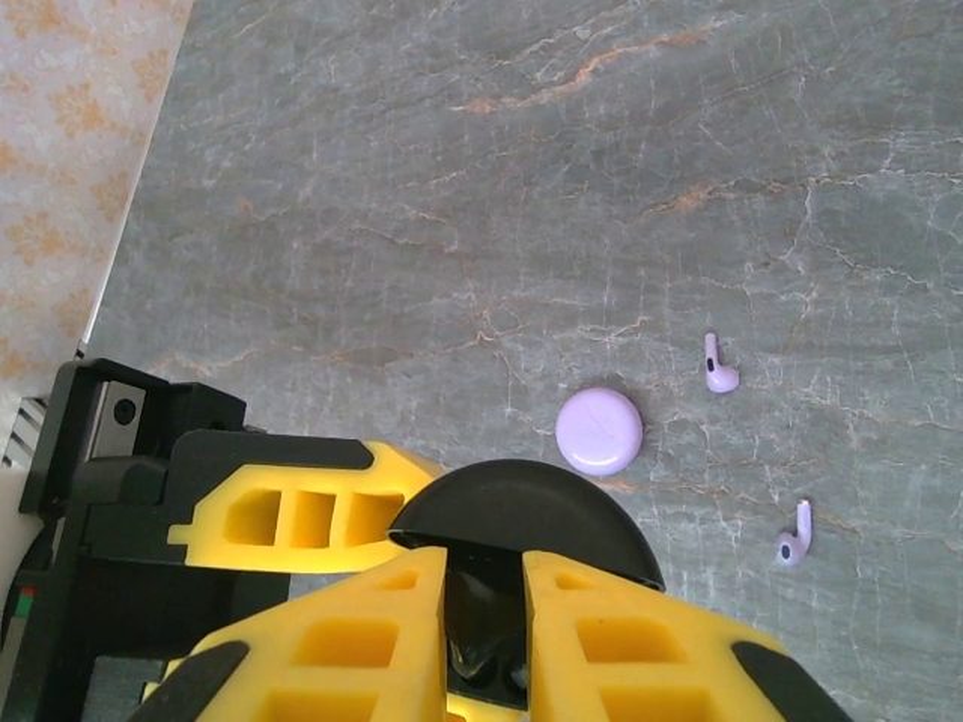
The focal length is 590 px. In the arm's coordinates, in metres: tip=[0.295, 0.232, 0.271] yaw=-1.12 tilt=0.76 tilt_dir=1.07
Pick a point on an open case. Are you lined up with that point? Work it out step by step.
Open case: pixel (527, 510)
Where the gripper would land, going straight down: (489, 577)
Error right in the image: about 0.007 m
Error up in the image: about 0.011 m
Image right, in the arm's axes = (cos(yaw), sin(yaw)) = (cos(-1.12), sin(-1.12)) = (0.436, -0.900)
Image up, in the arm's axes = (-sin(yaw), cos(yaw)) = (0.900, 0.436)
Move = error right * image right + error up * image up = 0.007 * (0.436, -0.900) + 0.011 * (0.900, 0.436) = (0.013, -0.002) m
New position = tip + move = (0.295, 0.232) + (0.013, -0.002) = (0.308, 0.230) m
Length of the move = sqrt(0.013^2 + (-0.002)^2) = 0.013 m
Lined up (within 0.02 m)? 0.013 < 0.02, so yes
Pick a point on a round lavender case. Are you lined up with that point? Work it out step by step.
Round lavender case: pixel (601, 430)
Where the gripper would land, going straight down: (489, 577)
Error right in the image: about -0.057 m (measured parallel to the ground, though from here the point appears right of the landing spot)
Error up in the image: about 0.027 m
Image right, in the arm's axes = (cos(yaw), sin(yaw)) = (cos(-1.12), sin(-1.12)) = (0.436, -0.900)
Image up, in the arm's axes = (-sin(yaw), cos(yaw)) = (0.900, 0.436)
Move = error right * image right + error up * image up = -0.057 * (0.436, -0.900) + 0.027 * (0.900, 0.436) = (-0.001, 0.063) m
New position = tip + move = (0.295, 0.232) + (-0.001, 0.063) = (0.294, 0.295) m
Length of the move = sqrt((-0.001)^2 + 0.063^2) = 0.063 m
Lined up (within 0.02 m)? 0.063 >= 0.02, so no
